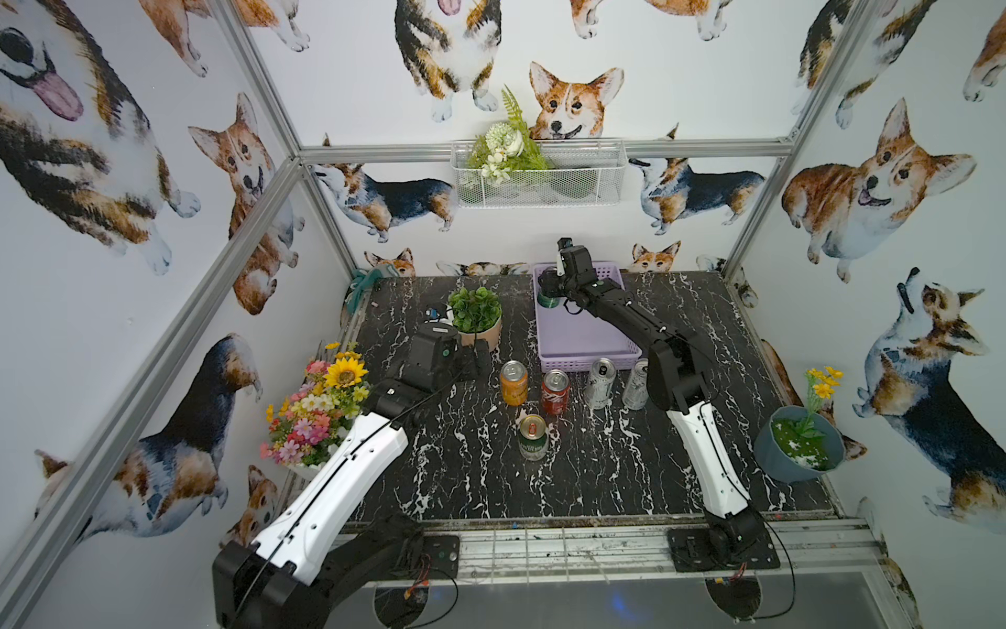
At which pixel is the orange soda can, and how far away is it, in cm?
(514, 376), 89.3 cm
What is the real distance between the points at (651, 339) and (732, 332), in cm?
56.1
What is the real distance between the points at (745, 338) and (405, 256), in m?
1.024
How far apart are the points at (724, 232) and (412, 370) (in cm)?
100.7
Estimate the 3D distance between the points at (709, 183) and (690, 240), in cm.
19.2
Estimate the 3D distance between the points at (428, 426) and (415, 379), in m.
0.401
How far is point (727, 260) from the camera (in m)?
1.250
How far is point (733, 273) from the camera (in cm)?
125.1
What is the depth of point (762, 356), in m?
1.110
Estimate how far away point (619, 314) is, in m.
0.757
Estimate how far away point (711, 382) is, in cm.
100.0
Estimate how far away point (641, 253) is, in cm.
123.0
